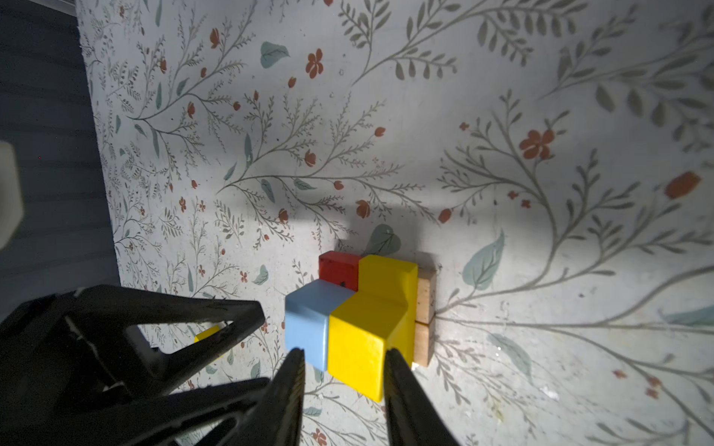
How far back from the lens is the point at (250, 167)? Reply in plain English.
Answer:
The range from the camera to the point at (250, 167) is 22.4 cm.
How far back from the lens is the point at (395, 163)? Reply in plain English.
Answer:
The range from the camera to the point at (395, 163) is 15.4 cm.
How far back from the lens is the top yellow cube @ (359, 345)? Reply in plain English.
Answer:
The range from the camera to the top yellow cube @ (359, 345) is 11.3 cm.
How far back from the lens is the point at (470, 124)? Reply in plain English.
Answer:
The range from the camera to the point at (470, 124) is 13.1 cm.
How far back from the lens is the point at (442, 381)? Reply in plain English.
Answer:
The range from the camera to the point at (442, 381) is 15.9 cm.
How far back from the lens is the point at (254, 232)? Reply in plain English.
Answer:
The range from the camera to the point at (254, 232) is 23.4 cm.
